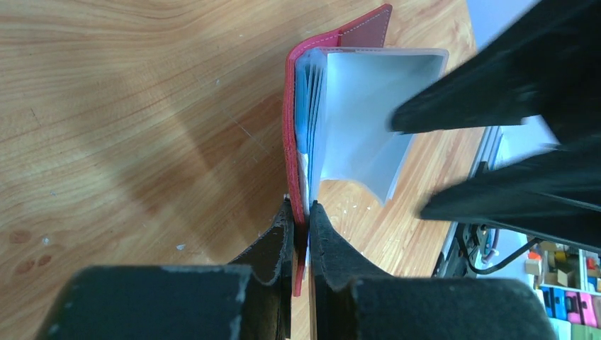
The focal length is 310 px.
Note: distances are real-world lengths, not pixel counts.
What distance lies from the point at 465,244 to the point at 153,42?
0.445 metres

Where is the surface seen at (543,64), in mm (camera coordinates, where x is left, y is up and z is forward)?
(-91, 42, 116)

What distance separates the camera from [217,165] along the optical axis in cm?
16.4

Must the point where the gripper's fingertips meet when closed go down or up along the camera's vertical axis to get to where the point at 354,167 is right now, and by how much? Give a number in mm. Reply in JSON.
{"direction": "up", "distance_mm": 21}

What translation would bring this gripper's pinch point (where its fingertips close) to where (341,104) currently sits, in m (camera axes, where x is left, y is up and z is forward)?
(-0.019, 0.052, 0.004)

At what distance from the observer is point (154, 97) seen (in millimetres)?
142

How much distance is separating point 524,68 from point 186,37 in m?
0.153

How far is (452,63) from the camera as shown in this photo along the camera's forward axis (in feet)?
1.547

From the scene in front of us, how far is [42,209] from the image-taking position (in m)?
0.111

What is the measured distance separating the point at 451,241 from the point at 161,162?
1.291ft

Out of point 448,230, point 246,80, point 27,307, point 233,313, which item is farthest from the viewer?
point 448,230

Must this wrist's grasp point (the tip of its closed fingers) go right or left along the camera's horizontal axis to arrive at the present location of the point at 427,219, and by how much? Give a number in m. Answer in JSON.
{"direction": "right", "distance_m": 0.045}

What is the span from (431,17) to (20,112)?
457 mm

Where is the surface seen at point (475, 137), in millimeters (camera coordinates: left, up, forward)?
(-298, 62, 537)

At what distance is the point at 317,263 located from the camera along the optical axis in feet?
0.253

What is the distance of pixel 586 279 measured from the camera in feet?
11.873

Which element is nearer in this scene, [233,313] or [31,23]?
[233,313]

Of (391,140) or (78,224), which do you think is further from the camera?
(391,140)

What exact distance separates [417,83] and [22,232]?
173mm

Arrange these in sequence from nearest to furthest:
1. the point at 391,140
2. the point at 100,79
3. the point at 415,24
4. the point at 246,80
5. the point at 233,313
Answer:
1. the point at 233,313
2. the point at 100,79
3. the point at 391,140
4. the point at 246,80
5. the point at 415,24

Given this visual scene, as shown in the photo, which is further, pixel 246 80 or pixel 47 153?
pixel 246 80

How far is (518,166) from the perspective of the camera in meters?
0.095

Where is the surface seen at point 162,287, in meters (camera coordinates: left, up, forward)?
(0.015, -0.012, 0.033)

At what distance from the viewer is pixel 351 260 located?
0.081 m

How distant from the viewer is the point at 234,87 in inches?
6.88

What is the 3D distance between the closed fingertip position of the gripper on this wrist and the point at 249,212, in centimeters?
4.2

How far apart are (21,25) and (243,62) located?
0.320ft
